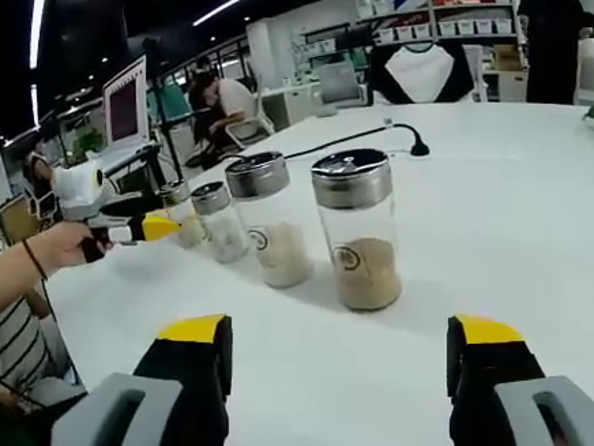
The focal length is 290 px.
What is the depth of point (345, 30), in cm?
363.0
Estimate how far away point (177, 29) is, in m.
1.605
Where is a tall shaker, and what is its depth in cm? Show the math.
Position in the image: (357, 227)
Edges: (325, 233), (394, 227)
Size in pixels = √((394 - 325)² + (233 - 227)²) = 69 px
True size ≈ 4.8 cm
Distance from the camera = focal length · true size / size in pixels = 290 · 4.8 / 69 = 20.2 cm
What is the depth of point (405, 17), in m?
4.390
